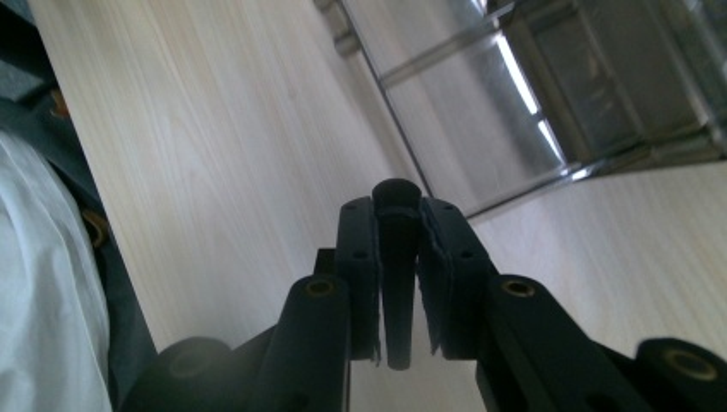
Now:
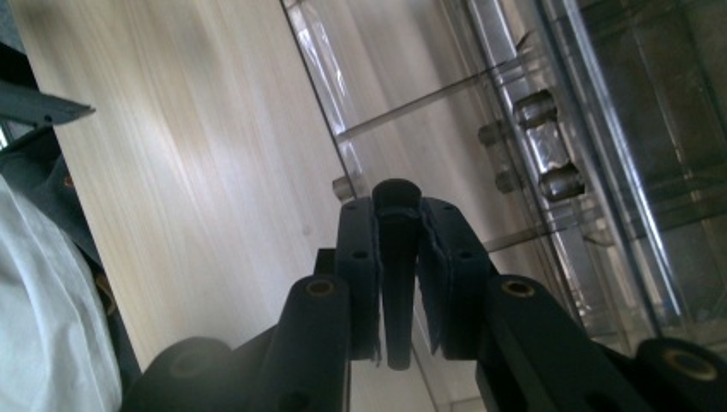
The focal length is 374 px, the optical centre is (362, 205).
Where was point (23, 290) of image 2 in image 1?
[5, 215]
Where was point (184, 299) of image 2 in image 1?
[171, 184]
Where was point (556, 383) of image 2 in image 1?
on the gripper
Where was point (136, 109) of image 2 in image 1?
[121, 0]
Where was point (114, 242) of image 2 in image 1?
[99, 136]
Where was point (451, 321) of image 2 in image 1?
on the gripper
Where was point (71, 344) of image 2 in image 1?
[55, 268]
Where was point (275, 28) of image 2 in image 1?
out of view
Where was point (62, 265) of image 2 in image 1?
[47, 194]
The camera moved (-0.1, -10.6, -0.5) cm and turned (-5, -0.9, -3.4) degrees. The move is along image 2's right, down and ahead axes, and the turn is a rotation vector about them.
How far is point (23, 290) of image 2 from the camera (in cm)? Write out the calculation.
In image 1: (5, 215)
Lens distortion: small
Corrected for the turn = (5, 215) rotated by (5, 0.9, 3.4) degrees = (16, 162)
Disparity in y = 162 - 290 = -128 px
Pixels from centre = 162 - 205 = -43 px
Depth = (focal length * move down - pixels from centre * move ahead) / disparity = (374 * (-10.6) - (-43) * (-0.5)) / (-128) = (-3964.4 - 21.5) / (-128) = -3985.9 / (-128) = 31.1 cm
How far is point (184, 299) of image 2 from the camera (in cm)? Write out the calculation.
In image 1: (171, 184)
Lens distortion: small
Corrected for the turn = (171, 184) rotated by (5, 0.9, 3.4) degrees = (179, 140)
Disparity in y = 140 - 299 = -159 px
Pixels from centre = 140 - 205 = -65 px
Depth = (focal length * move down - pixels from centre * move ahead) / disparity = (374 * (-10.6) - (-65) * (-0.5)) / (-159) = (-3964.4 - 32.5) / (-159) = -3996.9 / (-159) = 25.1 cm
